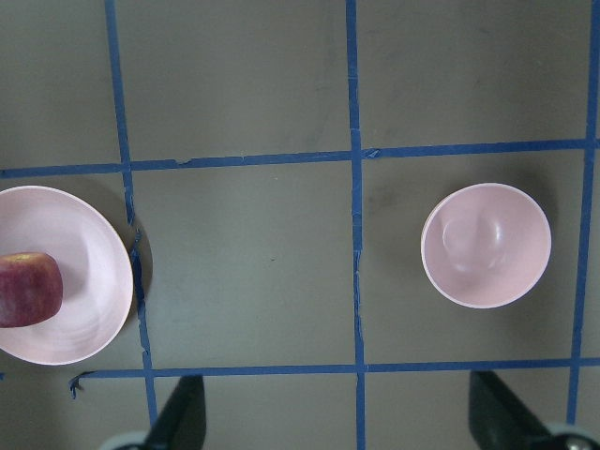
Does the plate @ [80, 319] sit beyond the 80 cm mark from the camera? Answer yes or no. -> no
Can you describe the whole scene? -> The camera looks down on a grey surface divided by blue lines into a grid. A pink plate with a dark red, apple-like object on it is partly cut off at the left edge, and a smaller pink bowl sits empty on the right. Dark, blurry gripper fingers poke in at the bottom of the view.
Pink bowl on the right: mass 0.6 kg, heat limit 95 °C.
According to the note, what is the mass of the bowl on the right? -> 0.6 kg
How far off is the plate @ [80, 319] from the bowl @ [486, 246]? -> 44.3 cm
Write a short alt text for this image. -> Two pink dishes on a blue-gridded surface, seen from above.
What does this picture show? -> It shows a grey surface marked with a grid of blue lines, with a pink plate holding a red apple-like object on the left and an empty pink bowl on the right.
